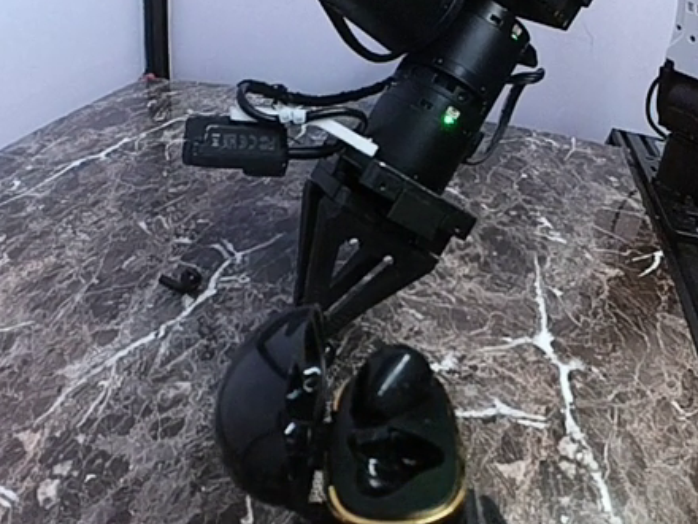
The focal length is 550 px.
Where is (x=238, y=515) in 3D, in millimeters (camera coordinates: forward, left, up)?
(220, 50, -111)

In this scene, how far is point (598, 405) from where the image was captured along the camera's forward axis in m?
0.278

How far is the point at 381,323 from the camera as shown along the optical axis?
0.334m

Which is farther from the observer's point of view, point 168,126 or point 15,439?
point 168,126

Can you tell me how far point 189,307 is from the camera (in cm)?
33.7

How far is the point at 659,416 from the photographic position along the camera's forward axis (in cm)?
26.8

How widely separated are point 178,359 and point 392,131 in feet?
0.566

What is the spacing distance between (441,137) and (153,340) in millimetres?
201

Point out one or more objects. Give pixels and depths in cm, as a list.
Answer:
- marble table (34, 375): 27.5 cm
- lid (270, 412): 8.3 cm
- charging case (394, 494): 7.5 cm

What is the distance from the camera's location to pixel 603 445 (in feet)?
0.833

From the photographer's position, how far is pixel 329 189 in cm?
27.7

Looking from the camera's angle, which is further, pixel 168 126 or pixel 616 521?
pixel 168 126

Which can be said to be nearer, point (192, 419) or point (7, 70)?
point (192, 419)

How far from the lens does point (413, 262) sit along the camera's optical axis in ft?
0.893

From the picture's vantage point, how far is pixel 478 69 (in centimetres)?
25.7

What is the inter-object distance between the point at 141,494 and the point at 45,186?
358 mm

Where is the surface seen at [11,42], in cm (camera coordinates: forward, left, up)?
(54.2, 41.8, 26.0)

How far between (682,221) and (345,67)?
51.3 cm
